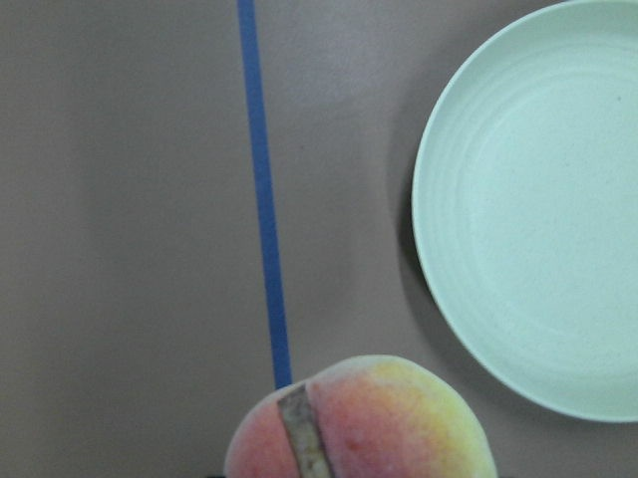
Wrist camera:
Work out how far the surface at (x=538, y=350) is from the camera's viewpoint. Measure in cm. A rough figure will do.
Approximately 26 cm.
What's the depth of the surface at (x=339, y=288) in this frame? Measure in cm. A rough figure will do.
It's about 27 cm away.
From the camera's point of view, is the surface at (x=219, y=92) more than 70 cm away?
Nope.
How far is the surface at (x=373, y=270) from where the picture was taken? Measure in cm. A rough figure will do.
I'd estimate 28 cm.
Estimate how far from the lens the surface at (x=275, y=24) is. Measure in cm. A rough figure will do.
Maybe 28 cm.
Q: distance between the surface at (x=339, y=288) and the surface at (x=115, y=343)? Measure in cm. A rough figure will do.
~14 cm
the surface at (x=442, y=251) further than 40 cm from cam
Nope.
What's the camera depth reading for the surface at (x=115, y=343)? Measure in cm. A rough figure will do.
Around 27 cm.
